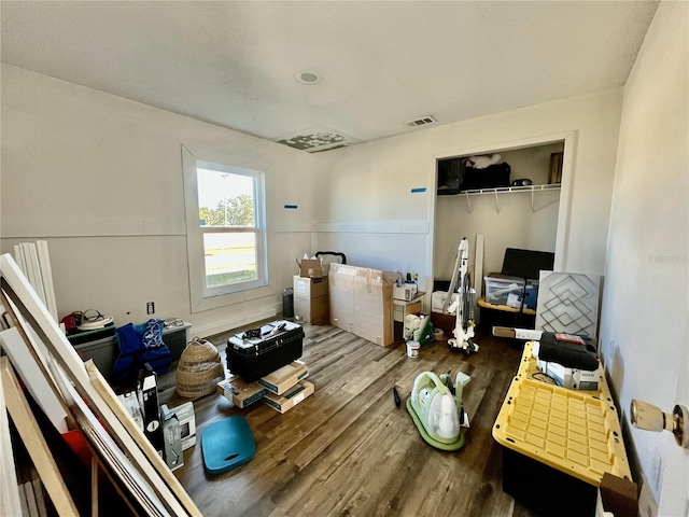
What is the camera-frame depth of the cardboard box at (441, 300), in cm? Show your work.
Edge pixels: (431, 297), (457, 297)
Real size across the line of sight ~ 32.9 cm
Size in pixels = 457 - 431 = 26 px
Focal length ~ 270 px
Distance from the camera = focal length * real size / size in pixels = 270 * 32.9 / 26 = 341.7 cm
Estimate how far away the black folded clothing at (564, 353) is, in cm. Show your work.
Edge pixels: (538, 345), (598, 358)
Real size across the line of sight ~ 37.5 cm
Size in pixels = sqrt((598 - 538)**2 + (358 - 345)**2) = 61 px
Distance from the camera = focal length * real size / size in pixels = 270 * 37.5 / 61 = 166.0 cm
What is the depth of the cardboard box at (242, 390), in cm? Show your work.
Edge pixels: (227, 378), (256, 402)
Real size across the line of sight ~ 28.1 cm
Size in pixels = sqrt((256 - 227)**2 + (402 - 378)**2) = 38 px
Distance from the camera = focal length * real size / size in pixels = 270 * 28.1 / 38 = 199.7 cm
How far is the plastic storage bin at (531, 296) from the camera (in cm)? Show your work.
Edge pixels: (532, 279), (529, 309)
Real size across the line of sight ~ 32.3 cm
Size in pixels = sqrt((532 - 529)**2 + (309 - 279)**2) = 30 px
Distance from the camera = focal length * real size / size in pixels = 270 * 32.3 / 30 = 290.7 cm
